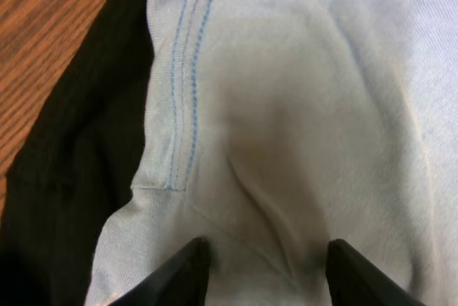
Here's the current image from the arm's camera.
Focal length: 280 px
What horizontal-and-vertical displacement aligns the gripper with the black garment at pixel (70, 173) (millimeters)?

74 millimeters left, 21 millimeters up

How far must the jaws travel forward to reach the level of the black garment at pixel (70, 173) (millimeters)?

18 millimeters

